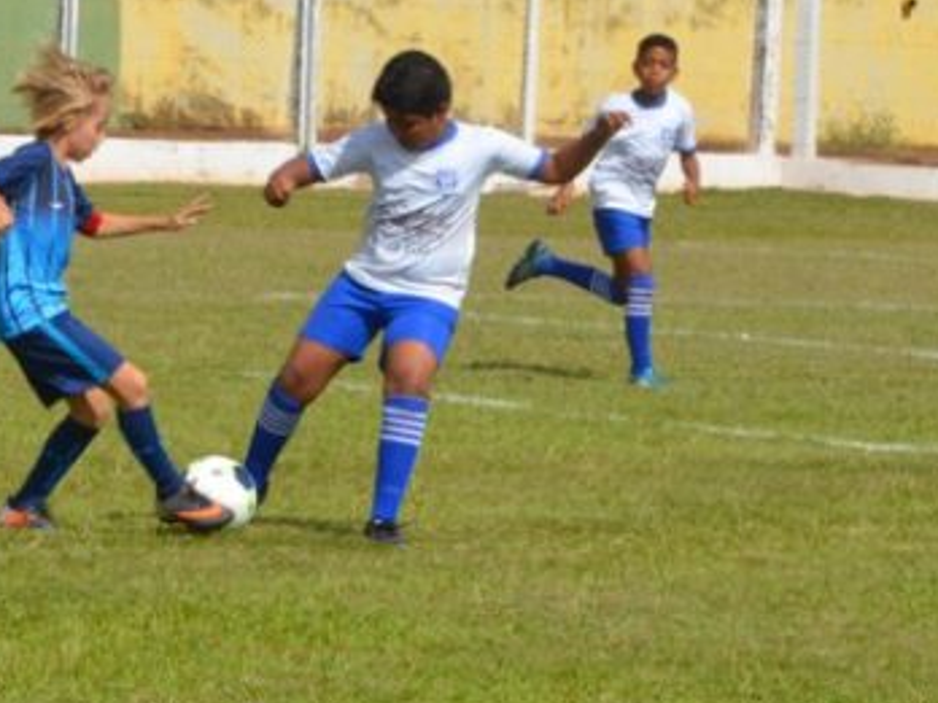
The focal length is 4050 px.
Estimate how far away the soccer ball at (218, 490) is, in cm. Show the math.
Endpoints: (196, 459), (253, 517)
True size ≈ 25.9 cm
Apparent size = sqrt((253 - 196)^2 + (517 - 459)^2) = 81 px
Depth = focal length * true size / apparent size = 4050 * 25.9 / 81 = 1295.0 cm
